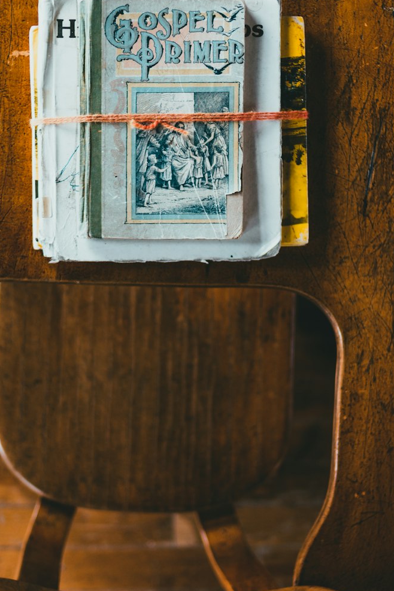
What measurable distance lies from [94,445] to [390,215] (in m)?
0.54

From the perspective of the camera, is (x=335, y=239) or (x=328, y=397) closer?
(x=335, y=239)

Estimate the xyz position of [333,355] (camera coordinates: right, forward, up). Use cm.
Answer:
(26, 133, -12)

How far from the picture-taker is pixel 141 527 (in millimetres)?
1320

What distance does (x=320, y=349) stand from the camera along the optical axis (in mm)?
1329

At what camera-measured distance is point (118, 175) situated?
2.32ft

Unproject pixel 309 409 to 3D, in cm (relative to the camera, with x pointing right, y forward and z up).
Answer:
(22, 133, -22)

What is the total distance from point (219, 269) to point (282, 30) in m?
0.26

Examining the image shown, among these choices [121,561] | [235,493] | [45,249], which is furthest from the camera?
[121,561]

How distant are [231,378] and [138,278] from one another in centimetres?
34

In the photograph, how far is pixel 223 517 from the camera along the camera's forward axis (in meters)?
1.03

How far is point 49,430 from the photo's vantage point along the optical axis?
1001 millimetres

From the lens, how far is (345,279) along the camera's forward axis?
755mm

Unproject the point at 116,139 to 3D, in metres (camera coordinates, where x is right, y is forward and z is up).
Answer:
(-0.08, 0.71, 0.16)

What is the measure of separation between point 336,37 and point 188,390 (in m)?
0.53

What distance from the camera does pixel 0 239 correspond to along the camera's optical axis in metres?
0.74

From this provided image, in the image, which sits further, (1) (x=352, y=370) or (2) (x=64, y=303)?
(2) (x=64, y=303)

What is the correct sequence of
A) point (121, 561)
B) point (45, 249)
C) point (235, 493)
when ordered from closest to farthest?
point (45, 249)
point (235, 493)
point (121, 561)

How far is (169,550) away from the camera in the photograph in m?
1.32

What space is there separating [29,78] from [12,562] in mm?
955

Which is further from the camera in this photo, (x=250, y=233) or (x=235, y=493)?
(x=235, y=493)

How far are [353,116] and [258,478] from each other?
55cm

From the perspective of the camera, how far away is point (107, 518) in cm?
132
